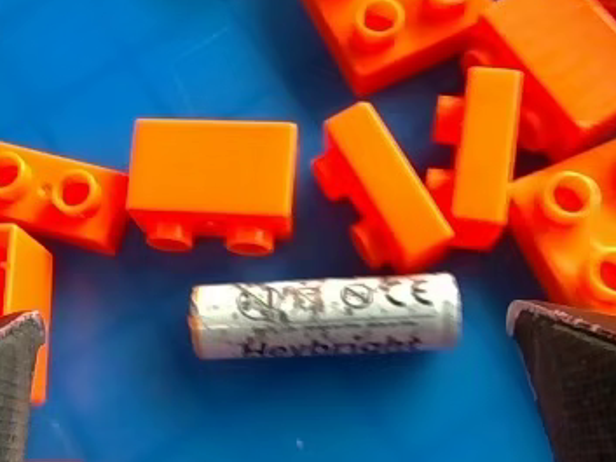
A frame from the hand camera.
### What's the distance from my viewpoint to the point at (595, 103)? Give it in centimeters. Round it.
Approx. 13 cm.

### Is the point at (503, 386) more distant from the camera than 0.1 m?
Yep.

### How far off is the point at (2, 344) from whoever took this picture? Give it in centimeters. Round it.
Approx. 8 cm.

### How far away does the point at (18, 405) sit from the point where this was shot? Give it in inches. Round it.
Approx. 3 in.

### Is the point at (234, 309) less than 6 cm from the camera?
Nope.

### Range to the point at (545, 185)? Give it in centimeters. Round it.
Approx. 13 cm.

